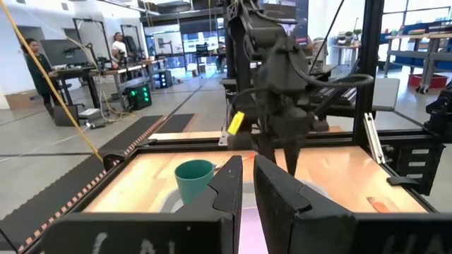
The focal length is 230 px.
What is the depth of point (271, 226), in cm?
8.0
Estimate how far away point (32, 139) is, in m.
3.719
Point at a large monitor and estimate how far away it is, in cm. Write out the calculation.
Location: (65, 53)
Endpoints: (45, 52), (84, 52)
Span in the image = 84 - 45 = 39 px
Physical span ≈ 71.5 cm
Distance = focal length × physical span / span in the image = 230 × 71.5 / 39 = 421.7 cm
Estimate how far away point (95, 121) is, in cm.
422.7
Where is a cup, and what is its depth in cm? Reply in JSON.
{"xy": [193, 172], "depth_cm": 48.9}
